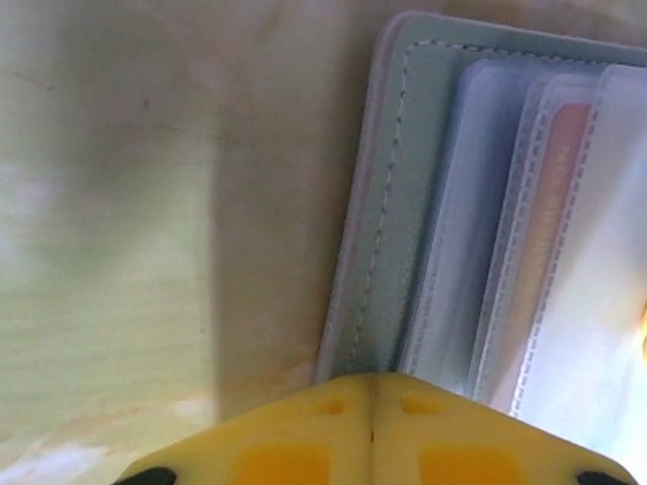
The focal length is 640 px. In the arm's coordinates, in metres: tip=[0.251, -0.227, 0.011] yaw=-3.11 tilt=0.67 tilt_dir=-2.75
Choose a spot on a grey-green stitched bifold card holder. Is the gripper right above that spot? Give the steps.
Grey-green stitched bifold card holder: at (424, 50)
Spot straight below the gripper: (372, 366)
Gap right in the picture ≈ 0.004 m
Gap up in the picture ≈ 0.047 m
Picture right, in the arm's axes = (cos(yaw), sin(yaw)) = (cos(-3.11), sin(-3.11)) = (-1.000, -0.032)
Picture up, in the arm's axes = (-sin(yaw), cos(yaw)) = (0.032, -1.000)
Move = gap right · picture right + gap up · picture up = 0.004 · (-1.000, -0.032) + 0.047 · (0.032, -1.000) = (-0.002, -0.047) m
Goal = tip + move = (0.251, -0.227) + (-0.002, -0.047) = (0.249, -0.274) m
Distance to move = √((-0.002)² + (-0.047)²) = 0.047 m
Lined up (within 0.02 m)? 0.047 ≥ 0.02, so no
